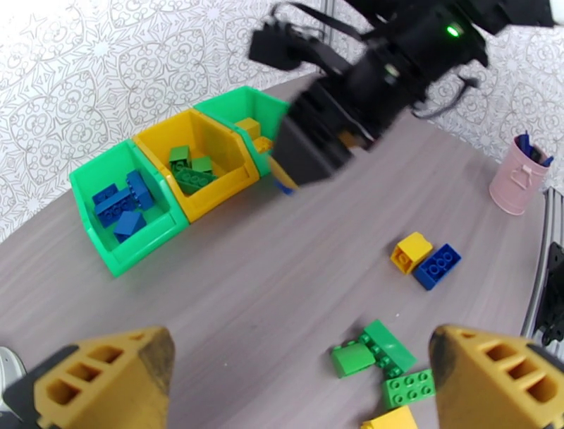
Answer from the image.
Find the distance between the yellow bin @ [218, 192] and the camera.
37.9 cm

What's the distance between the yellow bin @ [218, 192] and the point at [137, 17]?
37.2 cm

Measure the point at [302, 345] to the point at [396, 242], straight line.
18.8 cm

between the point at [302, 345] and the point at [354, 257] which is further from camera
the point at [354, 257]

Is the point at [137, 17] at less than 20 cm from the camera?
no

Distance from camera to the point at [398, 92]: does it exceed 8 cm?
yes

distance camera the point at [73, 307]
27.8 cm

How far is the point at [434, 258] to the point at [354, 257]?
10.4 cm

